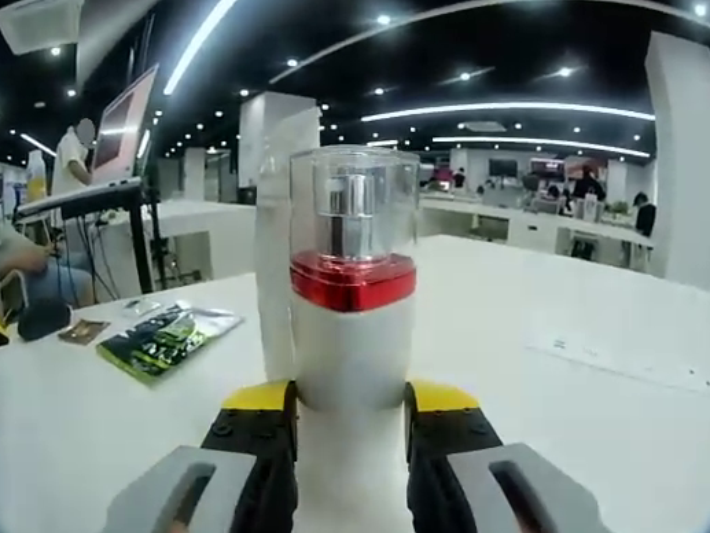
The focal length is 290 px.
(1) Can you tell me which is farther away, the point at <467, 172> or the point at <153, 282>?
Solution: point at <467, 172>
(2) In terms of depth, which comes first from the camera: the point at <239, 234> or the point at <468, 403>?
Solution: point at <468, 403>
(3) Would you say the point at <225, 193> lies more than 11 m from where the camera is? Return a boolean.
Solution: False
